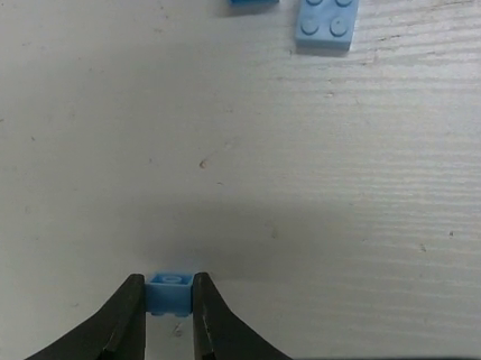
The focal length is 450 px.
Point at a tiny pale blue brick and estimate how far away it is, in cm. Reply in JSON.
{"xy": [169, 293], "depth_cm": 14.4}
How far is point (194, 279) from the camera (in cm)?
13.9
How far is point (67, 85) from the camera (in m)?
0.160
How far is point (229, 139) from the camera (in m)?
0.146
